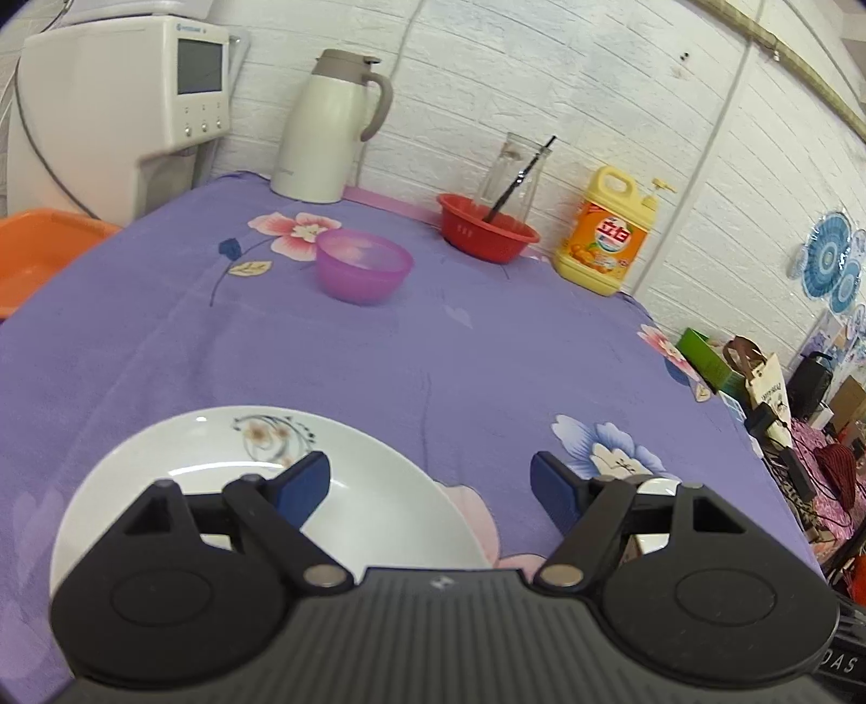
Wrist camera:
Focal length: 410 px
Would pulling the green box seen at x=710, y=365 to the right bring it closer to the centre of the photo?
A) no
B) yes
A)
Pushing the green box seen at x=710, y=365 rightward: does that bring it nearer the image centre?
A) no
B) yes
A)
